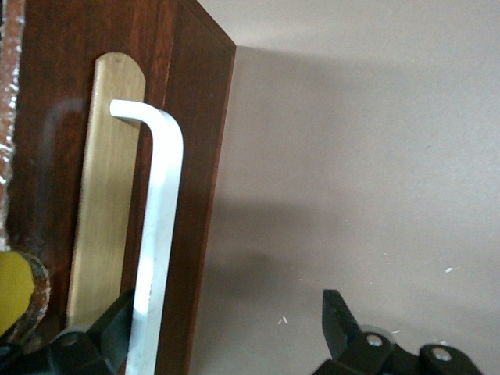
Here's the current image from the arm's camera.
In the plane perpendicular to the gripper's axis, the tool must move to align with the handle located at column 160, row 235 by 2.8 centimeters left and 4.7 centimeters up.
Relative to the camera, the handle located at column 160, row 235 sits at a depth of 12.7 centimeters.
